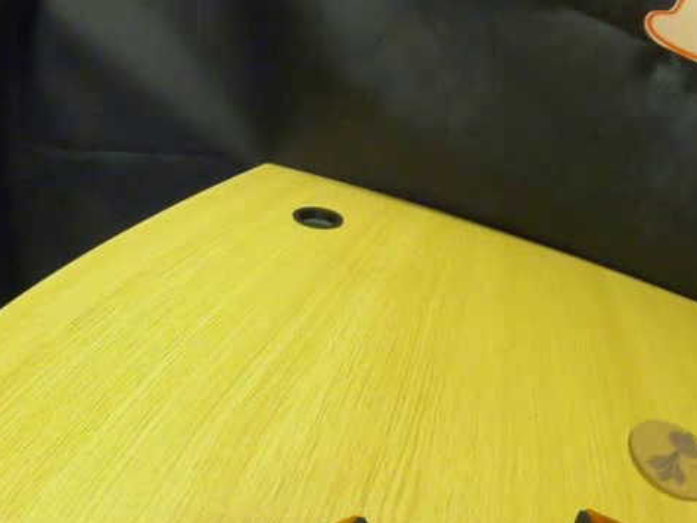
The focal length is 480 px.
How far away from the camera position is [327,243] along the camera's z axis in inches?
17.38

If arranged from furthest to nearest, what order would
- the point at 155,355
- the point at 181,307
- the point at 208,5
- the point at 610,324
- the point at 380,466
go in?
the point at 208,5 > the point at 610,324 > the point at 181,307 > the point at 155,355 > the point at 380,466

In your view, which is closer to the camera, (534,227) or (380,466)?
(380,466)

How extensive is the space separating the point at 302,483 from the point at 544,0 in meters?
0.561

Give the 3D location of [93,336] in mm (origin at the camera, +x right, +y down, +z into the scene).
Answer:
(-168, 46, 270)

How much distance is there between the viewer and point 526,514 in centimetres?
20.0

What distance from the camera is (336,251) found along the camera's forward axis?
0.433 meters

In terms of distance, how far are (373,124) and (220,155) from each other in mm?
202

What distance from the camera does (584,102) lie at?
47.2 centimetres

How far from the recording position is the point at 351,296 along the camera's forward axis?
369 mm

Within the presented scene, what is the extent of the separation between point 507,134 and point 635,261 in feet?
0.842

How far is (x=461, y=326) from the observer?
357 millimetres

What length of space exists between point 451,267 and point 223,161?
13.60 inches

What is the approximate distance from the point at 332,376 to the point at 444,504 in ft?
0.366

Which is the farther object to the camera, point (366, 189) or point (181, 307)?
point (366, 189)

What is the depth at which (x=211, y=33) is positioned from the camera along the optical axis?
50.7cm

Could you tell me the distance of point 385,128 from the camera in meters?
0.557

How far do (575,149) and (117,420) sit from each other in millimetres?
540

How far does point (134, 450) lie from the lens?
203 millimetres

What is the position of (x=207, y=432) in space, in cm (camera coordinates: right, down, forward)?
(-7.9, 9.5, 22.5)

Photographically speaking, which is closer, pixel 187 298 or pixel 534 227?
pixel 187 298

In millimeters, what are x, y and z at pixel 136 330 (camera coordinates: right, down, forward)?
(-141, 45, 285)

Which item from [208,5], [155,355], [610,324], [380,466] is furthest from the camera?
[208,5]
